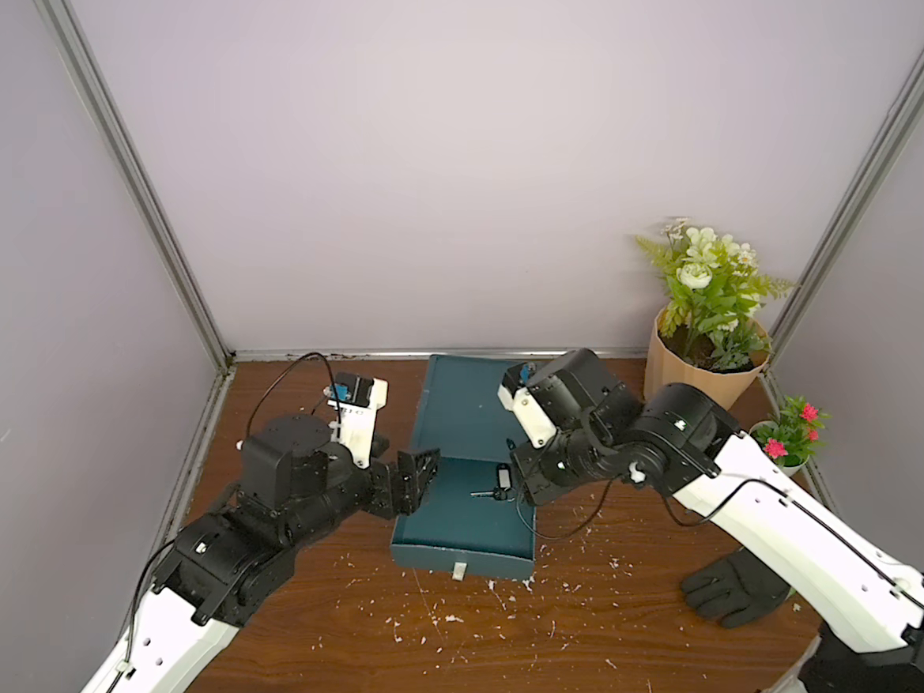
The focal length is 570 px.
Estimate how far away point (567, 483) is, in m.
0.606
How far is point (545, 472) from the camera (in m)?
0.606
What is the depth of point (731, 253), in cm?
93.8
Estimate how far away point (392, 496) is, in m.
0.572
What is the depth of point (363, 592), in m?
0.911
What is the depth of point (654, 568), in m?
0.928
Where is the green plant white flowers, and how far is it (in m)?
(716, 284), 0.915 m
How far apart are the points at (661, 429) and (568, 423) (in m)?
0.091
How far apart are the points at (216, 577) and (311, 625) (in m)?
0.480
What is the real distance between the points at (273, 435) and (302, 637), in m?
0.521
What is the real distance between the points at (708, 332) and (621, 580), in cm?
46.0
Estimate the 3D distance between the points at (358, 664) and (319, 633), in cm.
7.8
